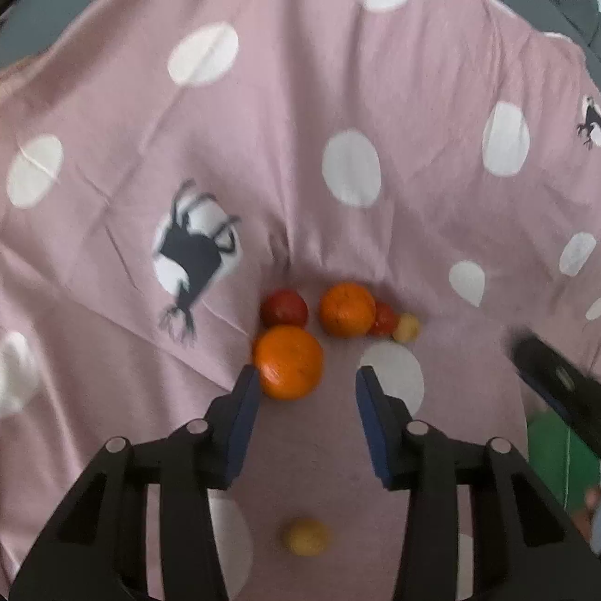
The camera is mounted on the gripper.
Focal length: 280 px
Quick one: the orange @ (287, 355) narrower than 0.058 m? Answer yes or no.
Yes.
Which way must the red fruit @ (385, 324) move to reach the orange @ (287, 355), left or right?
Left.
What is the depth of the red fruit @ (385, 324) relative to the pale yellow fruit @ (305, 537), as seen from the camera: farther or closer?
Farther.
